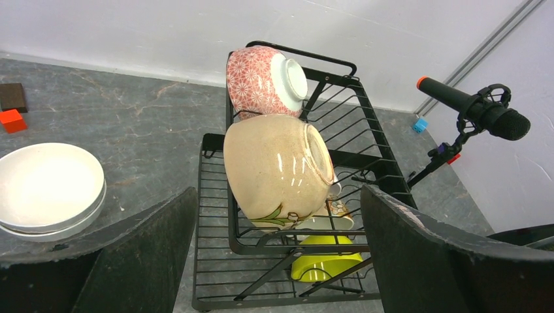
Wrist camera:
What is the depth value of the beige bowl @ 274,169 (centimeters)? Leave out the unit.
22.1
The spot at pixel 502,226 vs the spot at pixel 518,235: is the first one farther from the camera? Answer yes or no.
yes
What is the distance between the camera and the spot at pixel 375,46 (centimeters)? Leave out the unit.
73.6
